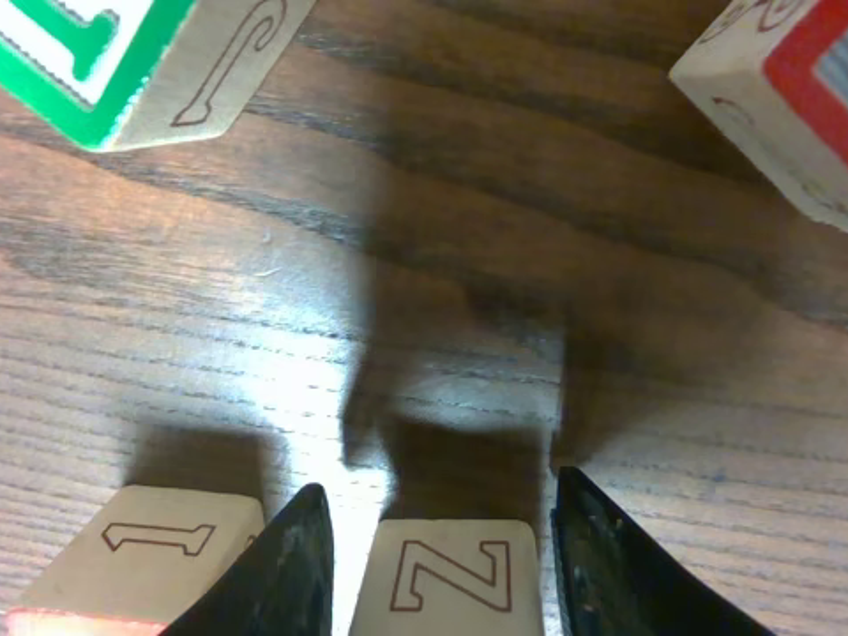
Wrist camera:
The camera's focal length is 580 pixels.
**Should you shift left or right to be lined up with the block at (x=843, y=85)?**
right

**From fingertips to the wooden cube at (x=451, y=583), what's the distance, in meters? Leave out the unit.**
0.010

